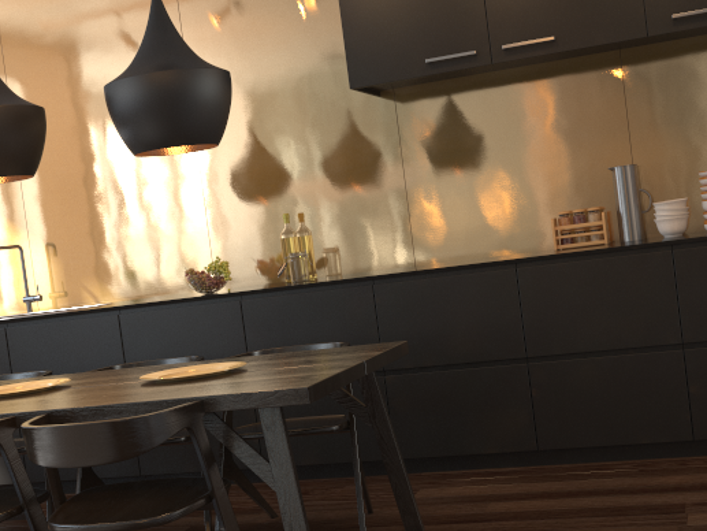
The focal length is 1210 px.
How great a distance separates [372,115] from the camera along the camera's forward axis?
5.98 metres

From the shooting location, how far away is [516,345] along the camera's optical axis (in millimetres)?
5128

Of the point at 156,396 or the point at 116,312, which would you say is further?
the point at 116,312

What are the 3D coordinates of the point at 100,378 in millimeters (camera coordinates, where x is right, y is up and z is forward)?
(-905, -403, 4274)

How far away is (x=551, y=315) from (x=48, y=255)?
2.91m

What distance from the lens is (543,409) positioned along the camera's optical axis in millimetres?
5110

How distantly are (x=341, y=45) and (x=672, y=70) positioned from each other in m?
1.57

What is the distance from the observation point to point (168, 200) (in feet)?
20.7

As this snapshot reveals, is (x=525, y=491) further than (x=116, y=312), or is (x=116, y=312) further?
(x=116, y=312)

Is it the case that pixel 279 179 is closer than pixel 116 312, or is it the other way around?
pixel 116 312

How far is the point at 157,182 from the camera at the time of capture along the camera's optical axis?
6.33 meters

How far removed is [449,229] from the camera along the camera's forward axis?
19.4 feet

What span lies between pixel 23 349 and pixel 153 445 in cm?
291

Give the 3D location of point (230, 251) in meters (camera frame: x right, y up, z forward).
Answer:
(-0.64, 0.07, 6.24)

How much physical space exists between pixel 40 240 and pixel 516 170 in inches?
103

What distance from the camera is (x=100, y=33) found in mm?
6381

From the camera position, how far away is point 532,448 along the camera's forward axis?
5.13 metres

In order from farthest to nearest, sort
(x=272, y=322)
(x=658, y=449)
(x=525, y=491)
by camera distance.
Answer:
(x=272, y=322)
(x=658, y=449)
(x=525, y=491)

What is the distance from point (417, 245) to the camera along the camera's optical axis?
19.5 ft

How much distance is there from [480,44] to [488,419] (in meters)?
1.62

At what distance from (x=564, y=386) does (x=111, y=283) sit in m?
2.60

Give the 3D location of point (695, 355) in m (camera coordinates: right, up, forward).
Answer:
(1.37, -0.36, 4.92)

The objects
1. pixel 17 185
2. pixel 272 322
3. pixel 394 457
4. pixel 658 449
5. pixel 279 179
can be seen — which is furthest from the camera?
pixel 17 185
